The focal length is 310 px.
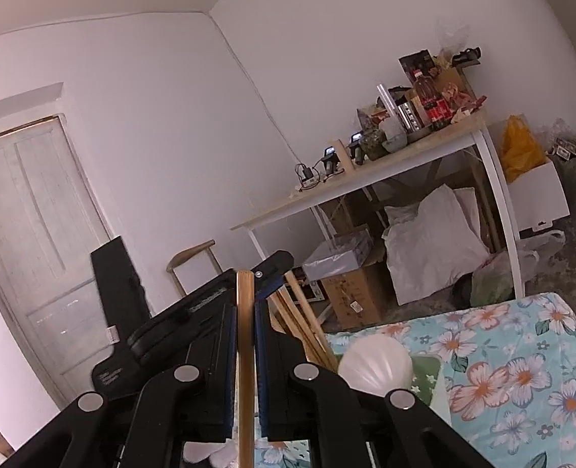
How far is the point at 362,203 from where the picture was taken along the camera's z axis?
2.127 meters

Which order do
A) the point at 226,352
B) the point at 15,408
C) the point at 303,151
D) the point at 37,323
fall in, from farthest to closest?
1. the point at 303,151
2. the point at 37,323
3. the point at 15,408
4. the point at 226,352

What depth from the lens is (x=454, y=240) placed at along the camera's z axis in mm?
1355

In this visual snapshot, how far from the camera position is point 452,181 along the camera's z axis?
1573 millimetres

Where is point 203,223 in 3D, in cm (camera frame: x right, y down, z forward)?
(-53.9, -6.8, 195.6)

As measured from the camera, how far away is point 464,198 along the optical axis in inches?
52.57

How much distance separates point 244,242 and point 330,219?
1.976 ft

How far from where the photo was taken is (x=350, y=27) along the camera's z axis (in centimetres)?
188.7

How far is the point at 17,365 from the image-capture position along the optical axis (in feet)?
3.247

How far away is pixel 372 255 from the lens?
4.834 ft

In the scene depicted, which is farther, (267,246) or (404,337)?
(267,246)

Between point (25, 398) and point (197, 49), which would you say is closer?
point (25, 398)

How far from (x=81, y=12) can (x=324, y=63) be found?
77.25 inches

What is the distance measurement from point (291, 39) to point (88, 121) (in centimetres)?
168.4

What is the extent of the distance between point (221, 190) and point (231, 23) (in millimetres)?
1737

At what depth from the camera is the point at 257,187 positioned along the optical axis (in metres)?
2.342

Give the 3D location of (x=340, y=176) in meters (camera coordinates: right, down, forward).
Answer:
(0.245, -0.266, 1.417)

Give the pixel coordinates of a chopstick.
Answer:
(245,409)
